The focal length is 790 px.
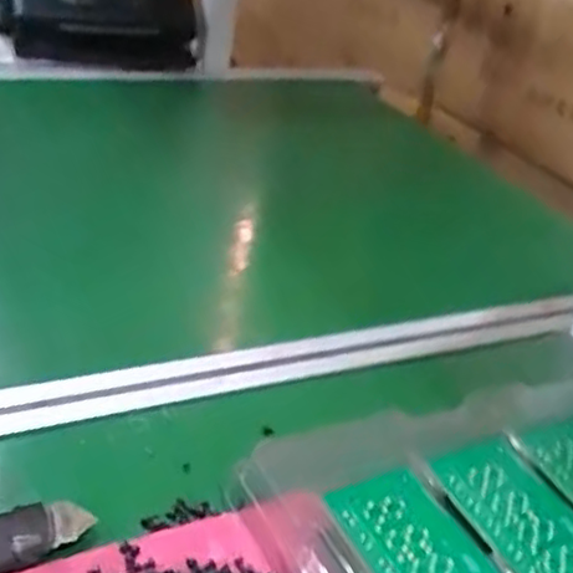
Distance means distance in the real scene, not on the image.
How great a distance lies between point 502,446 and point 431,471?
0.05m

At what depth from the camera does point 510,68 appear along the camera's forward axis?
1290 mm

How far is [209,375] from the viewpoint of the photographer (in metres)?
0.55

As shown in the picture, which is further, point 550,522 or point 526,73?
point 526,73

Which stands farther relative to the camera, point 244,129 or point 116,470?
point 244,129

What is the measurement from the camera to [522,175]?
147.2 centimetres

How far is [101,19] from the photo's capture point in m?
1.05

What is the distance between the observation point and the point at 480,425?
0.50 meters

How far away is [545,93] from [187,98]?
1.888 feet

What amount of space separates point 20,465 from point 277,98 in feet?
2.58

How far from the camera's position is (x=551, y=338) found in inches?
25.23

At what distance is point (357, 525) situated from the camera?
39.8 cm

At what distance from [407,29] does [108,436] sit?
4.668ft

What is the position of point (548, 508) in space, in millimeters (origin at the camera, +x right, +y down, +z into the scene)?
(141, 119, 435)

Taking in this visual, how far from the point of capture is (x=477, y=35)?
4.361 feet

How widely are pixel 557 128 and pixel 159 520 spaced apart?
103.7 centimetres

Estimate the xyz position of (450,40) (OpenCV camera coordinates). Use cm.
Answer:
(29.1, -43.6, 139.5)

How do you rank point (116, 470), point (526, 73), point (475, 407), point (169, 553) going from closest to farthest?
point (169, 553), point (116, 470), point (475, 407), point (526, 73)

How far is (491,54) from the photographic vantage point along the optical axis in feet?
4.32

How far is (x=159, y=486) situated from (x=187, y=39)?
31.95 inches

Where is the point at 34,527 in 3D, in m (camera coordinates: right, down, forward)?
(-0.124, 0.118, 0.389)

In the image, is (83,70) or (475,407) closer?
(475,407)

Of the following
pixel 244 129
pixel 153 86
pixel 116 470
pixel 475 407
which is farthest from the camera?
pixel 244 129
